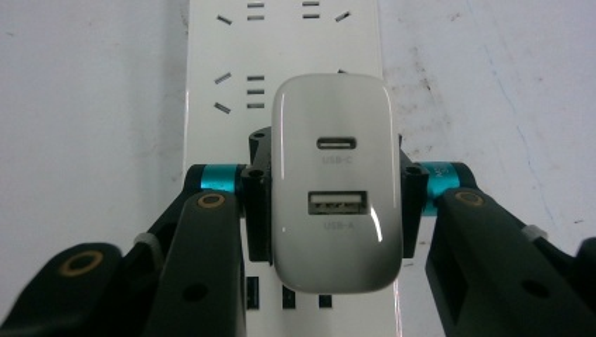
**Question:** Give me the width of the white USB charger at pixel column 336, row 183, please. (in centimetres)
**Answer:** 3.4 centimetres

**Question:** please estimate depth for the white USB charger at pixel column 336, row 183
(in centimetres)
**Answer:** 7.9 centimetres

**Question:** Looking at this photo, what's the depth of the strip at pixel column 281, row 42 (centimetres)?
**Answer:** 13.6 centimetres

